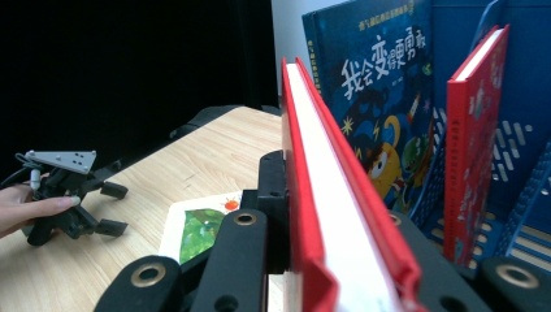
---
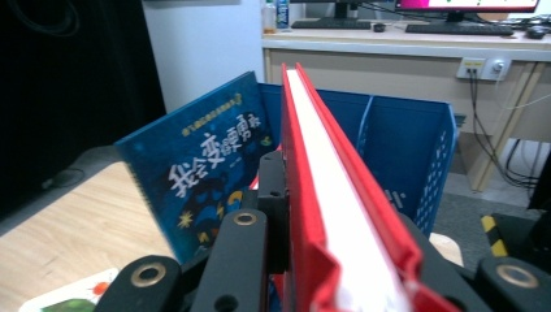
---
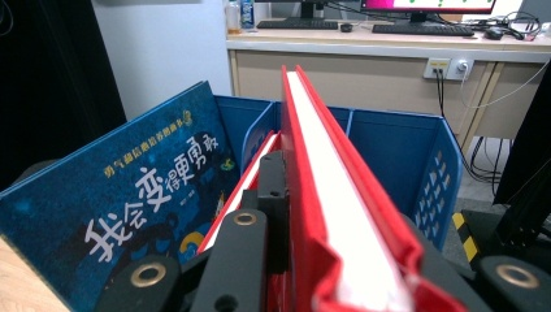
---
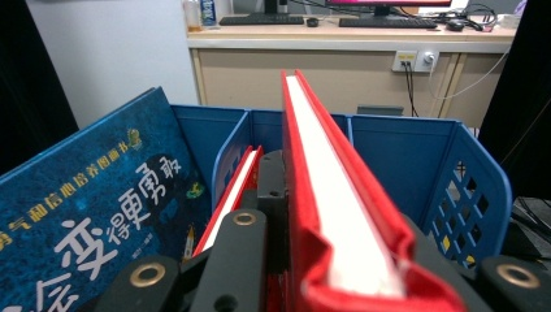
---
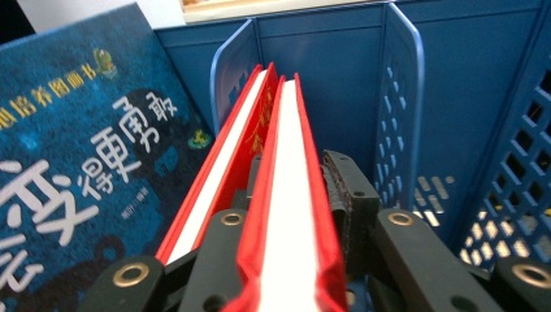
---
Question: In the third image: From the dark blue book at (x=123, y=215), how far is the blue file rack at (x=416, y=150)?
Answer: 272 millimetres

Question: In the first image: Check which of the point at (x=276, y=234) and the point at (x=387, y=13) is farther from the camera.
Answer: the point at (x=387, y=13)

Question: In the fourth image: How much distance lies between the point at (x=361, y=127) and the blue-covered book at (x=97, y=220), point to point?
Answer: 198 millimetres

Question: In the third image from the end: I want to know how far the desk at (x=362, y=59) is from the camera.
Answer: 1269 millimetres

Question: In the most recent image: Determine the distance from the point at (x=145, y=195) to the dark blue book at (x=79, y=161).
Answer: 43 millimetres

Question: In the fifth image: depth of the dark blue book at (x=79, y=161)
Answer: 133 millimetres

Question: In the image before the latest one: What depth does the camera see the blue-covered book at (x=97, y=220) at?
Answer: 174 millimetres

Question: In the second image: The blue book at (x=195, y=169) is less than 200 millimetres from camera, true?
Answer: no

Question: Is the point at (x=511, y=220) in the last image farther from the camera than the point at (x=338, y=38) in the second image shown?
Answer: no

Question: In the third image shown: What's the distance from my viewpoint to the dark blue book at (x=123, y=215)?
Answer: 214 millimetres

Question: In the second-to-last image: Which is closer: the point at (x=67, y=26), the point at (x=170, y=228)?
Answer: the point at (x=170, y=228)

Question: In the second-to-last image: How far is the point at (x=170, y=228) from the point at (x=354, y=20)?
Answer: 1473 millimetres

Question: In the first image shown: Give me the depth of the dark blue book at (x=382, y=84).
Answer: 287 millimetres

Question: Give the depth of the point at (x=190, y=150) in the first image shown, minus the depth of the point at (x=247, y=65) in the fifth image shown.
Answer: 462 millimetres

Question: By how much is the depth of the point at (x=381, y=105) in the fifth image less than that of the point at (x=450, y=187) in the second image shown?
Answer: 1338 millimetres

